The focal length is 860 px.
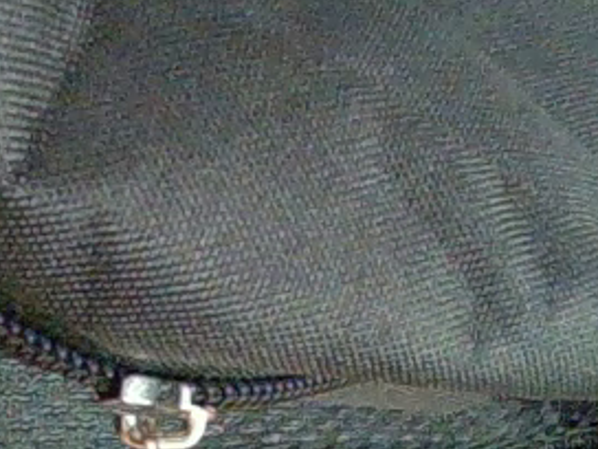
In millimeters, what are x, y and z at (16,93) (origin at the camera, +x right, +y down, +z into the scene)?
(-30, -14, 89)

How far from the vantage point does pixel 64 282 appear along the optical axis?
93mm

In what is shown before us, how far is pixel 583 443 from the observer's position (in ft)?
0.718

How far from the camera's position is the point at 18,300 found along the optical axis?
94 millimetres

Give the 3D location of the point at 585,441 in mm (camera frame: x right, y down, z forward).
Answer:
(68, 52, 219)

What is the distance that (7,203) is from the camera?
0.087m

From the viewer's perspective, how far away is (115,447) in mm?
135

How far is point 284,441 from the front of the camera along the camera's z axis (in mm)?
158

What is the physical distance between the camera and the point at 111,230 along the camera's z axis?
0.093 meters

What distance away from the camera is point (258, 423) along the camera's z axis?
0.153 metres

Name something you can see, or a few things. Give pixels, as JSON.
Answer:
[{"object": "large black fabric backpack", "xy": [324, 124]}]
